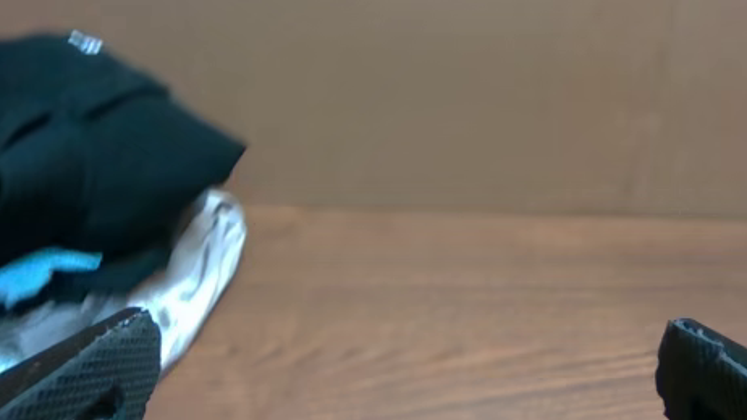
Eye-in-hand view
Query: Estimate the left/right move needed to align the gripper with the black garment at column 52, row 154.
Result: 8.5 in to the left
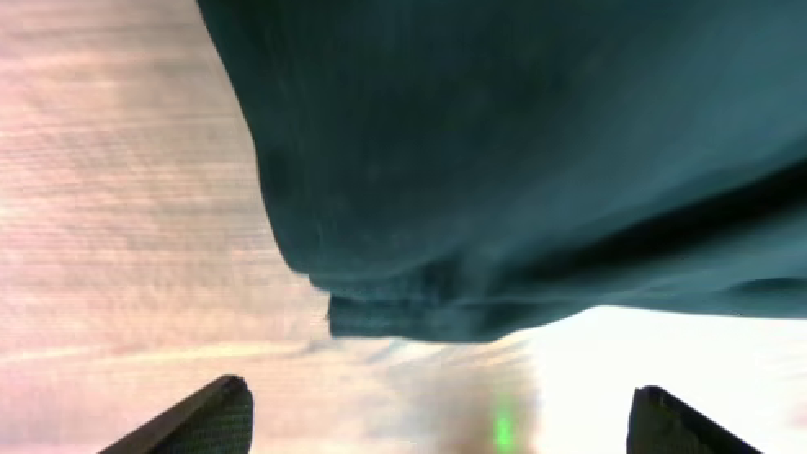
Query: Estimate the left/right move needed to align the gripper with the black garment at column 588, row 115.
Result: 1.5 in to the right
